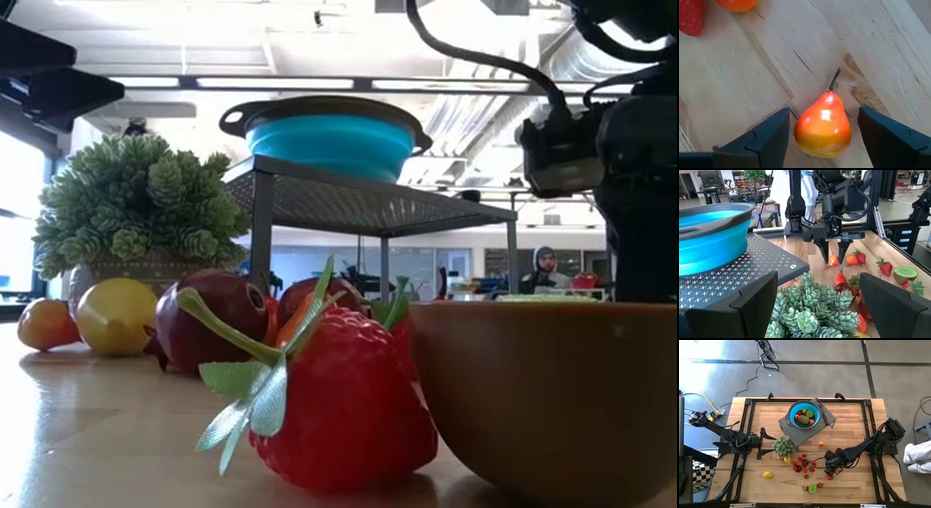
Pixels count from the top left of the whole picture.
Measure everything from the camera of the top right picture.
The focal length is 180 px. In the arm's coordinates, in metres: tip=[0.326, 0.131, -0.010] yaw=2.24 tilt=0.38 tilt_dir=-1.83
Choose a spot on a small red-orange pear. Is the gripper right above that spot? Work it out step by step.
Small red-orange pear: at (822, 131)
Spot straight below the gripper: (827, 113)
Error right in the picture ≈ 0.000 m
Error up in the picture ≈ -0.006 m
Picture right, in the arm's axes = (cos(yaw), sin(yaw)) = (cos(2.24), sin(2.24)) = (-0.620, 0.784)
Picture up, in the arm's axes = (-sin(yaw), cos(yaw)) = (-0.784, -0.620)
Move = error right * picture right + error up * picture up = 0.000 * (-0.620, 0.784) + (-0.006) * (-0.784, -0.620) = (0.005, 0.004) m
New position = tip + move = (0.326, 0.131) + (0.005, 0.004) = (0.331, 0.135) m
Length of the move = sqrt(0.005^2 + 0.004^2) = 0.006 m
Lined up (within 0.02 m)? 0.006 < 0.02, so yes
